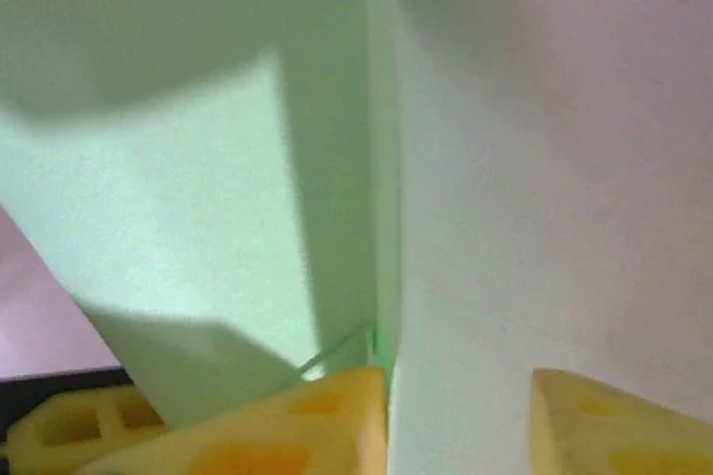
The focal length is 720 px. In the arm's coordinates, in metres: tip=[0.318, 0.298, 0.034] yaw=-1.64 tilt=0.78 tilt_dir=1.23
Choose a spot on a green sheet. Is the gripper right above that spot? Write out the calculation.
Green sheet: pixel (220, 170)
Going straight down, the gripper lands at: (553, 343)
Offset right in the picture ~ -0.038 m
Offset up in the picture ~ 0.026 m
Picture right, in the arm's axes = (cos(yaw), sin(yaw)) = (cos(-1.64), sin(-1.64)) = (-0.069, -0.998)
Picture up, in the arm's axes = (-sin(yaw), cos(yaw)) = (0.998, -0.069)
Move = offset right * picture right + offset up * picture up = -0.038 * (-0.069, -0.998) + 0.026 * (0.998, -0.069) = (0.029, 0.036) m
New position = tip + move = (0.318, 0.298) + (0.029, 0.036) = (0.347, 0.334) m
Length of the move = sqrt(0.029**2 + 0.036**2) = 0.046 m
Lined up (within 0.02 m)? 0.046 >= 0.02, so no
